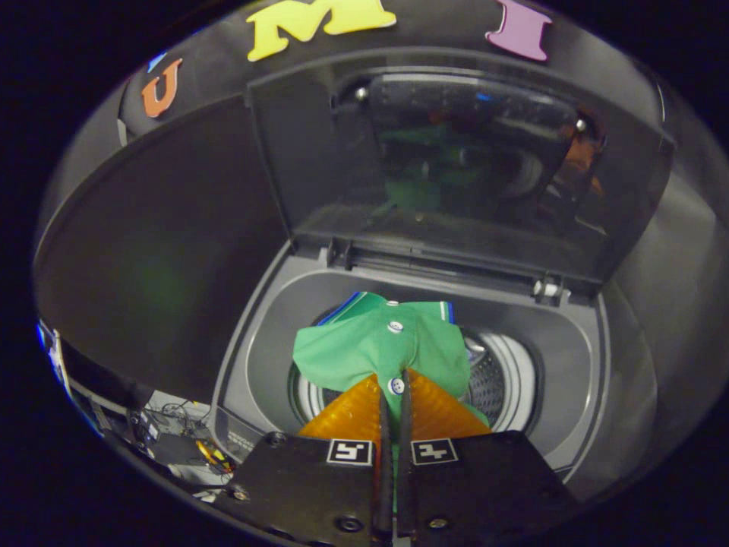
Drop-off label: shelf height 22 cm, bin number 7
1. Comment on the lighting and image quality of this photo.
The scene is dim with dark corners and strong fisheye distortion, though the middle is fairly clear.
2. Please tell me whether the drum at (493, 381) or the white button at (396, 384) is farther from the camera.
the drum
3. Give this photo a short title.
Gripper Holding a Green Shirt Over a Washer
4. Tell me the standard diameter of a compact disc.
12 cm
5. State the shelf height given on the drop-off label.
22 cm
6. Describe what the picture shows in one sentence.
A gripper with orange fingers holds a green garment with buttons over the open tub of a top-loading washing machine, with colourful letters on the dark surface behind it.
